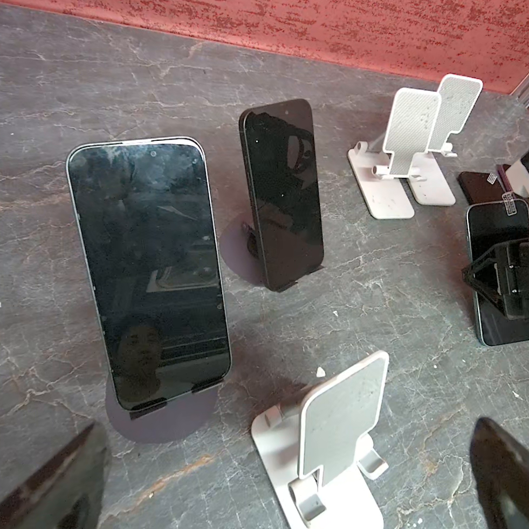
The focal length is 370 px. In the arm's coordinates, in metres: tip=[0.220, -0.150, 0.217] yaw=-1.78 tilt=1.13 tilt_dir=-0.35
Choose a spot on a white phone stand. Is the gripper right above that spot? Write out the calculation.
White phone stand: pixel (313, 441)
Spot straight below the gripper: (197, 496)
Offset right in the image ≈ 0.052 m
Offset up in the image ≈ 0.020 m
Image right, in the arm's axes = (cos(yaw), sin(yaw)) = (cos(-1.78), sin(-1.78)) = (-0.208, -0.978)
Image up, in the arm's axes = (-sin(yaw), cos(yaw)) = (0.978, -0.208)
Move = offset right * image right + offset up * image up = 0.052 * (-0.208, -0.978) + 0.020 * (0.978, -0.208) = (0.009, -0.055) m
Goal = tip + move = (0.220, -0.150) + (0.009, -0.055) = (0.229, -0.205) m
Length of the move = sqrt(0.009^2 + (-0.055)^2) = 0.056 m
Lined up (within 0.02 m)? 0.056 >= 0.02, so no
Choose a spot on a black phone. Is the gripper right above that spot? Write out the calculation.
Black phone: pixel (277, 135)
Spot straight below the gripper: (197, 496)
Offset right in the image ≈ 0.018 m
Offset up in the image ≈ 0.217 m
Image right, in the arm's axes = (cos(yaw), sin(yaw)) = (cos(-1.78), sin(-1.78)) = (-0.208, -0.978)
Image up, in the arm's axes = (-sin(yaw), cos(yaw)) = (0.978, -0.208)
Move = offset right * image right + offset up * image up = 0.018 * (-0.208, -0.978) + 0.217 * (0.978, -0.208) = (0.208, -0.063) m
Goal = tip + move = (0.220, -0.150) + (0.208, -0.063) = (0.428, -0.213) m
Length of the move = sqrt(0.208^2 + (-0.063)^2) = 0.217 m
Lined up (within 0.02 m)? 0.217 >= 0.02, so no
